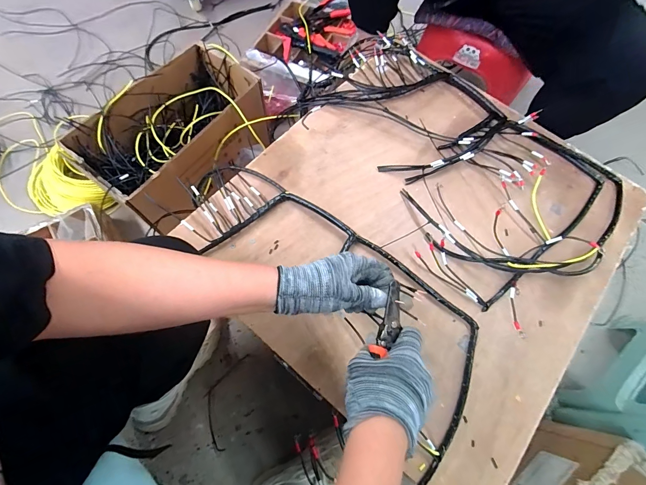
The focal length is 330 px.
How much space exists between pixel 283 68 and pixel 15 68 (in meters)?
0.818

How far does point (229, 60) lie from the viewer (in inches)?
29.45

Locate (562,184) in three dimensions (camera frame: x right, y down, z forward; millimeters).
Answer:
(447, -108, 613)

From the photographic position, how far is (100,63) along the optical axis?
1.012m

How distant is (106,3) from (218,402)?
1.363 m

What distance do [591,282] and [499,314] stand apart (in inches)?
6.53

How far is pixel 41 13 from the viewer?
1.076 metres

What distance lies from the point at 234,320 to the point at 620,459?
72.4 centimetres

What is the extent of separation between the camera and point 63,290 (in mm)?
269

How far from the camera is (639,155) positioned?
38.32 inches

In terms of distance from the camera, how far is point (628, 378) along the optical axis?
633 millimetres

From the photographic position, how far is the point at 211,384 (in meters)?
0.722

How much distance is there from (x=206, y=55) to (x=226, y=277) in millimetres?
640

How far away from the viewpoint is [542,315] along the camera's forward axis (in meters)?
0.516

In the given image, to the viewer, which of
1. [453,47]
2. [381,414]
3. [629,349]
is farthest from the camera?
[453,47]

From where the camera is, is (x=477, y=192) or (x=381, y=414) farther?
(x=477, y=192)

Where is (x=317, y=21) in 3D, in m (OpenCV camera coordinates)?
(-0.016, -0.675, 1.002)

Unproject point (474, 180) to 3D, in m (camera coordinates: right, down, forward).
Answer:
(0.279, -0.114, 0.603)

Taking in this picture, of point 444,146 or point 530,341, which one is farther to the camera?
point 444,146

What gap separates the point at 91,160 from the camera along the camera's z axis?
68.6 centimetres

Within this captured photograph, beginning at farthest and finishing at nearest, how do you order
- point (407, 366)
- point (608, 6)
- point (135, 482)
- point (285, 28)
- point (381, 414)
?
point (285, 28) > point (608, 6) > point (135, 482) > point (407, 366) > point (381, 414)

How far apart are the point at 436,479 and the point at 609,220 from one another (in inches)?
20.53
